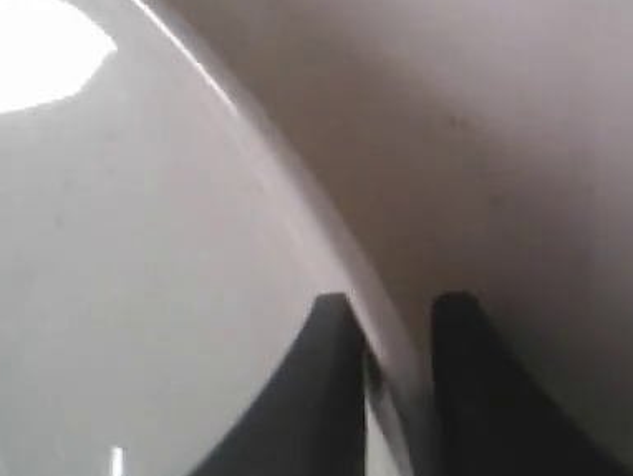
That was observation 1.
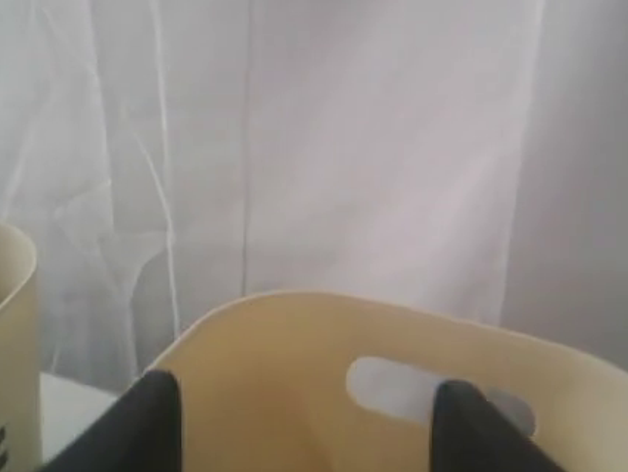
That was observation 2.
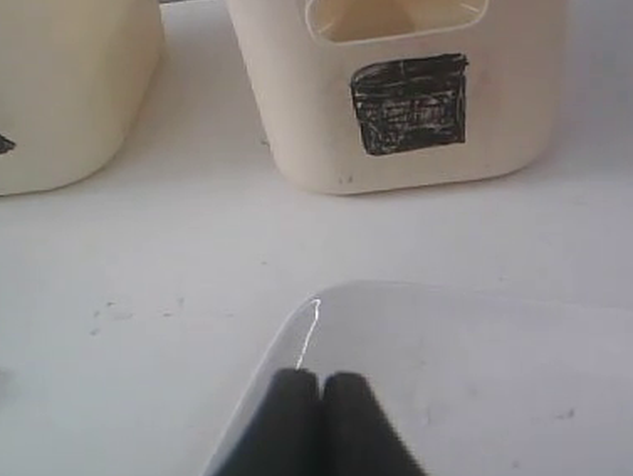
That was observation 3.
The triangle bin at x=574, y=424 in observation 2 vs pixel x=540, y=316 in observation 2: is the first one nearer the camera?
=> Yes
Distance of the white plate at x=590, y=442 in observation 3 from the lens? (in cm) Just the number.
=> 31.6
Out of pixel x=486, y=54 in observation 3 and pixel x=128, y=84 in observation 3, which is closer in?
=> pixel x=486, y=54 in observation 3
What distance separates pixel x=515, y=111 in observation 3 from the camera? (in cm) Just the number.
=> 42.2
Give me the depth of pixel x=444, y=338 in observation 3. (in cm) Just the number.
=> 37.1
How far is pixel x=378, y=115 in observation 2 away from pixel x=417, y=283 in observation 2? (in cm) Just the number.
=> 9.9
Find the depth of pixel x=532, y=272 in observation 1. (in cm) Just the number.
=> 11.4
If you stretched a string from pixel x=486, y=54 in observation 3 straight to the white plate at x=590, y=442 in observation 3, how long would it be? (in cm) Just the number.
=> 18.3
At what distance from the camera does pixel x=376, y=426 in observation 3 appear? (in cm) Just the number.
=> 9.9
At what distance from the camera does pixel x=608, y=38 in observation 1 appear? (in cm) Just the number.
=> 10.0
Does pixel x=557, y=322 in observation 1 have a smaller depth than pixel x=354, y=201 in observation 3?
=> Yes
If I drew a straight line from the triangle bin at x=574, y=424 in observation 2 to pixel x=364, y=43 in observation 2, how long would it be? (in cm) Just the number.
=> 20.1
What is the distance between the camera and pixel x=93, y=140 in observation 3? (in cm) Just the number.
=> 52.0
